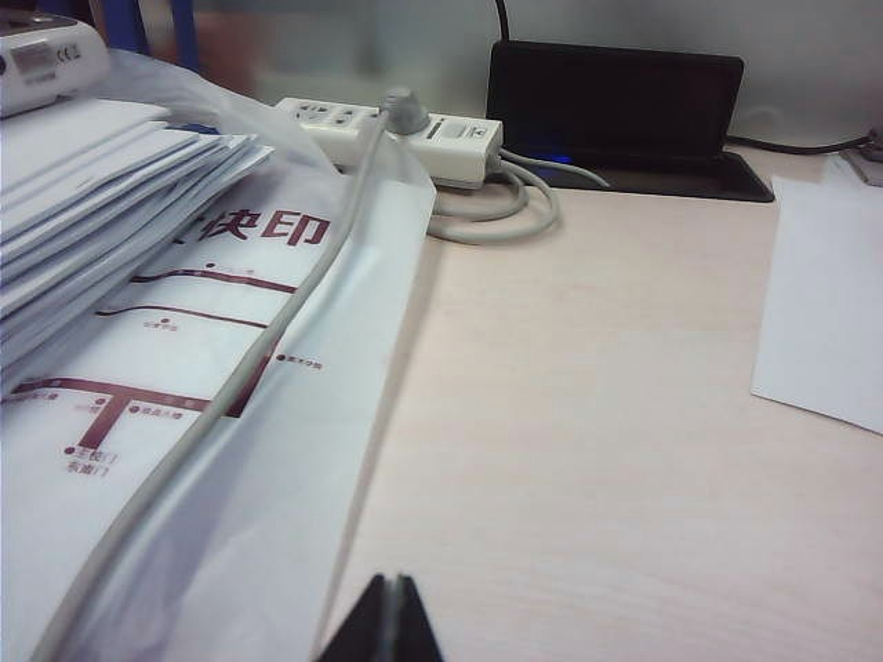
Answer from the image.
Question: Does the direction the gripper faces take it within 50 millimetres of the white power strip located at 461,145?
Answer: Yes

Question: What's the along-axis gap between the gripper tips and the white power strip located at 461,145? Roughly is fine.
Answer: 422 millimetres

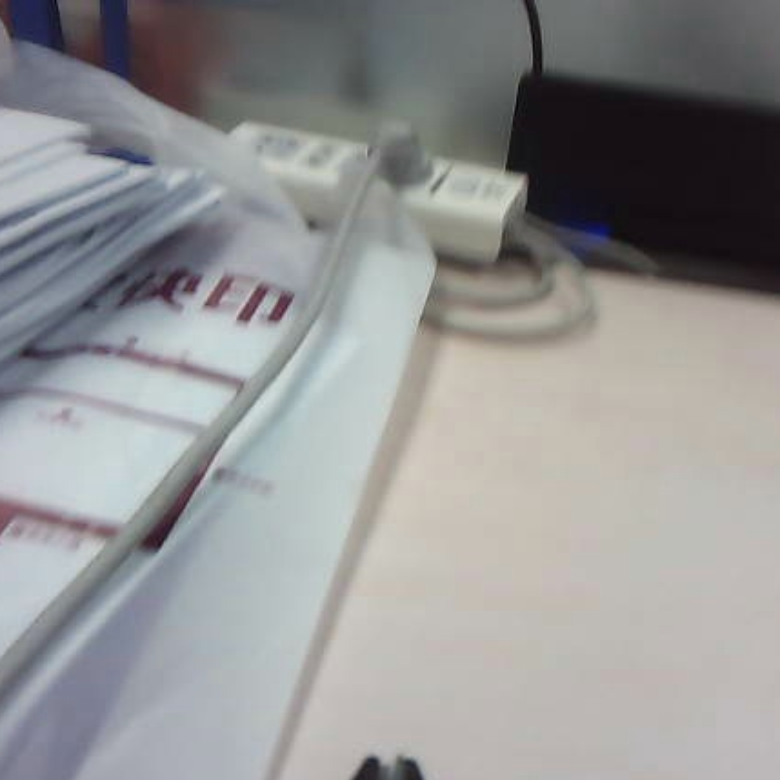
Question: Does the direction the gripper faces take it within 20 millimetres of the power strip located at 466,213?
Answer: No

Question: What's the along-axis gap between the gripper tips and the power strip located at 466,213? Roughly is fine.
Answer: 418 millimetres

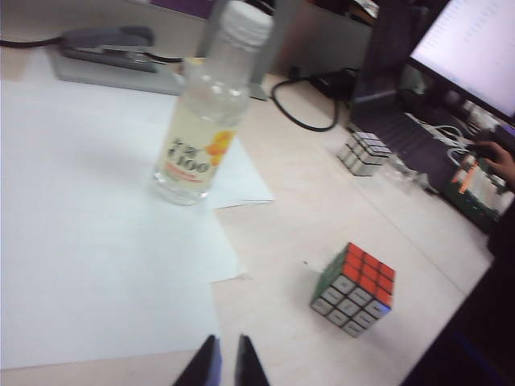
Question: What's the along-axis gap between the gripper tips and the bottle located at 205,112? Roughly is fine.
Answer: 258 millimetres

